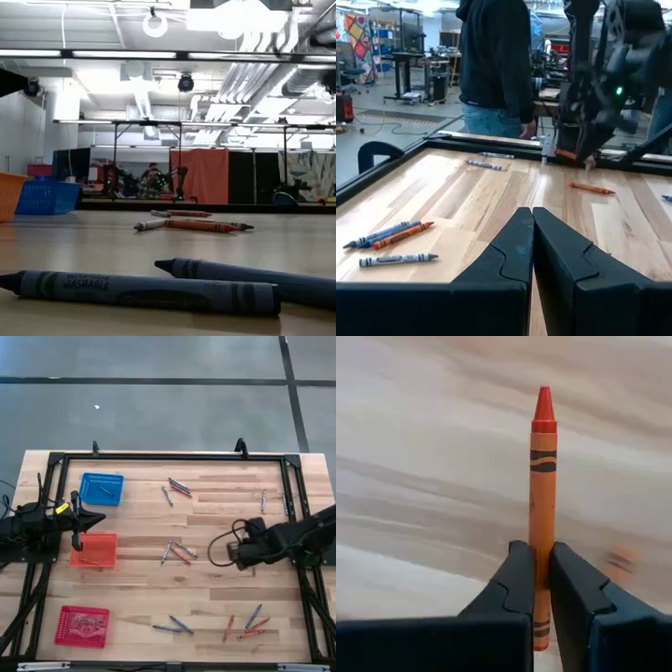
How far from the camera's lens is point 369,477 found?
0.643ft

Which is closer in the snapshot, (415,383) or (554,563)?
(554,563)

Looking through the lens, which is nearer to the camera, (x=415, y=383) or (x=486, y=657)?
(x=486, y=657)

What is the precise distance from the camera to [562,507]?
7.13 inches

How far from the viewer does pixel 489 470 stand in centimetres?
18.7

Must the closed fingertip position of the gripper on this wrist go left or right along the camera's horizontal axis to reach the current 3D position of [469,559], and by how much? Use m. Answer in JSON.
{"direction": "left", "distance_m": 0.037}

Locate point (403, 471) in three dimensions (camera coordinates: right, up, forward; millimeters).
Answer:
(-63, 20, 193)

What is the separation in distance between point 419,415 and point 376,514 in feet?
0.23

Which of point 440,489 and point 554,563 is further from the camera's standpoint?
point 440,489

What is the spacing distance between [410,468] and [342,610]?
10.2 centimetres

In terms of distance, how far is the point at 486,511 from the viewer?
0.19 metres

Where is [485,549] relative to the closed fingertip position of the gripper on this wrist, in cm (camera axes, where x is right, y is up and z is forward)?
(-2.7, -0.9, 7.8)

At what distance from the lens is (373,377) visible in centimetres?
19.6

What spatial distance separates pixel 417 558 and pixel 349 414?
10.3cm

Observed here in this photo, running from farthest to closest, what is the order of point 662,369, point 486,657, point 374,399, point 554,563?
point 374,399
point 662,369
point 554,563
point 486,657

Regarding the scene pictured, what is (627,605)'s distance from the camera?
0.201 ft

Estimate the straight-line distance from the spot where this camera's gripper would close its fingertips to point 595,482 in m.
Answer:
0.09

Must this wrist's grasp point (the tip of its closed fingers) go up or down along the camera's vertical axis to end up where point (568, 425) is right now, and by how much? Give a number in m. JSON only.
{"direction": "up", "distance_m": 0.066}

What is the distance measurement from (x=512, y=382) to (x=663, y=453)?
0.10 m

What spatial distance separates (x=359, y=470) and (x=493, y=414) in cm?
9.3

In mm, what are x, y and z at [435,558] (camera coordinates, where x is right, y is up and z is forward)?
(-43, -34, 190)

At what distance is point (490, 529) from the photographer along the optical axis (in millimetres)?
186

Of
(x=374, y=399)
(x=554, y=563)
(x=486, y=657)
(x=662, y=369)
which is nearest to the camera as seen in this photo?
(x=486, y=657)

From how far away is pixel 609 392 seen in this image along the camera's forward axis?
0.18 metres

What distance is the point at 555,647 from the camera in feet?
0.59

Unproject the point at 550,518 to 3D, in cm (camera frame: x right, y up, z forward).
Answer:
(1.4, -0.4, 9.3)
